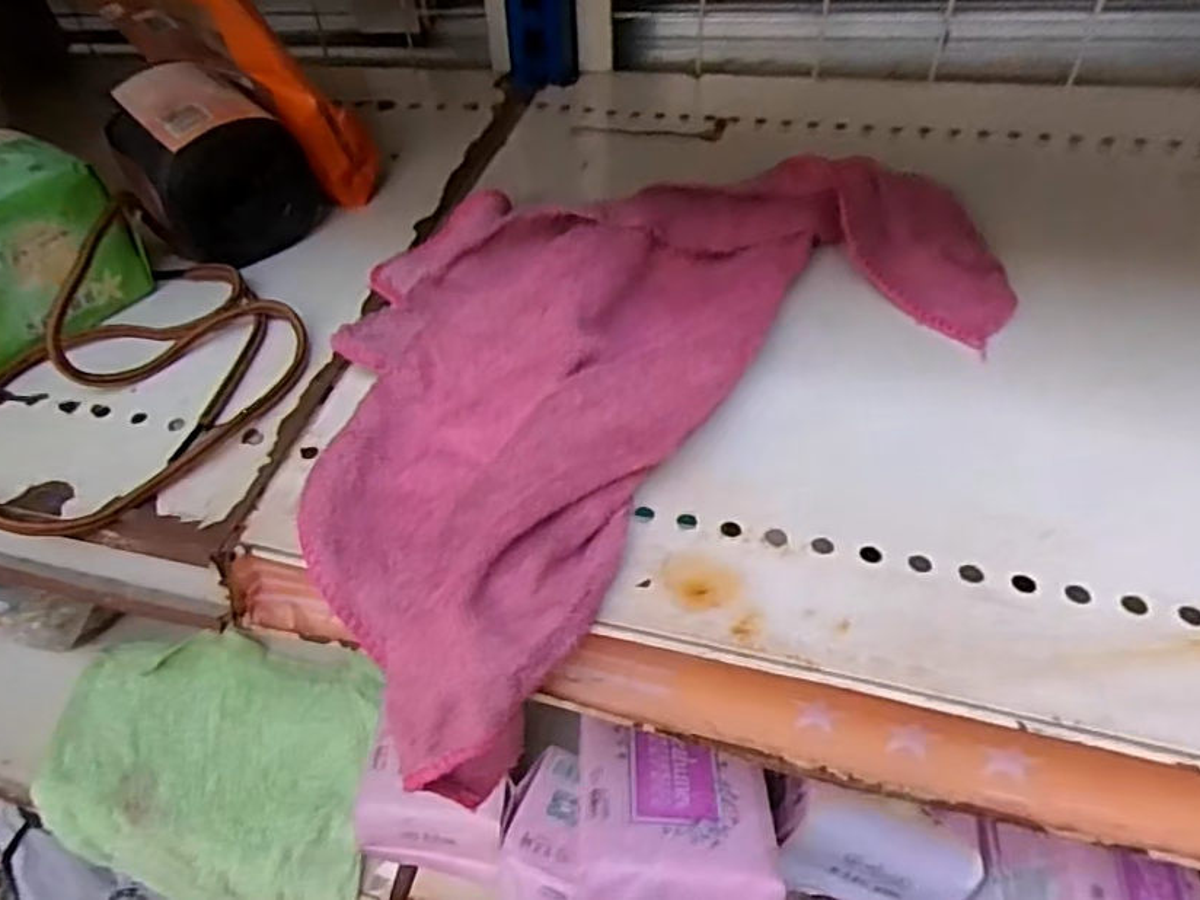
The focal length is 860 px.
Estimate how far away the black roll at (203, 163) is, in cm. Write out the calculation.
Edges: (149, 65), (268, 257)
True span ≈ 9.9 cm
Span in the image = √((268 − 149)² + (257 − 65)²) = 226 px
Depth = focal length × true span / span in the image = 860 × 9.9 / 226 = 37.7 cm
